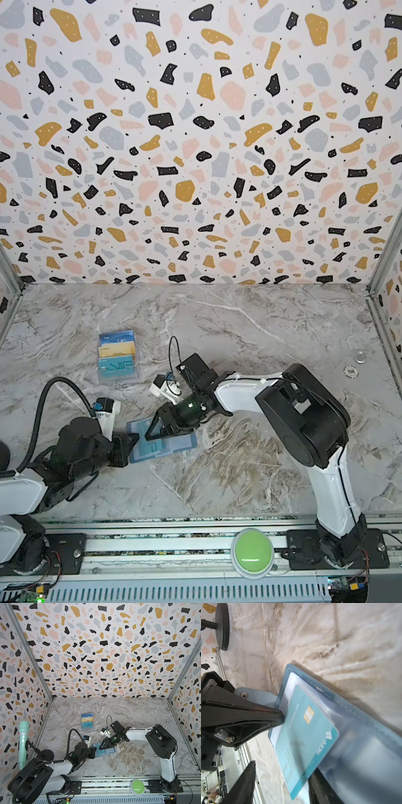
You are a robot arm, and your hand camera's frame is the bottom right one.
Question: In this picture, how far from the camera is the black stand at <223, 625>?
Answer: approximately 25.3cm

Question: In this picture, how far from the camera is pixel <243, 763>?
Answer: approximately 27.6cm

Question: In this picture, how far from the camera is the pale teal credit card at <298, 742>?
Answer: approximately 9.6cm

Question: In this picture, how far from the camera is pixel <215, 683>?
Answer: approximately 12.7cm

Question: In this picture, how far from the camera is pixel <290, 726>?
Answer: approximately 10.6cm

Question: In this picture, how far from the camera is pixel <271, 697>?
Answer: approximately 13.4cm

